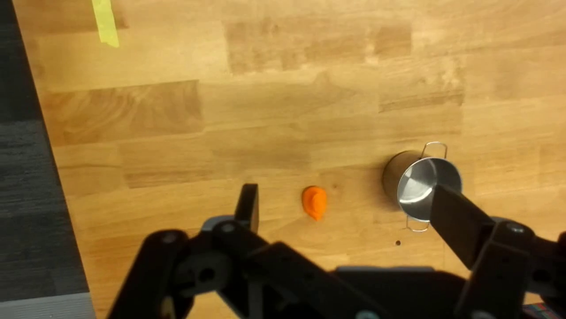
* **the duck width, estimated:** 39 millimetres.
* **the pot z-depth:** 522 millimetres.
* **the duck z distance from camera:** 504 millimetres.
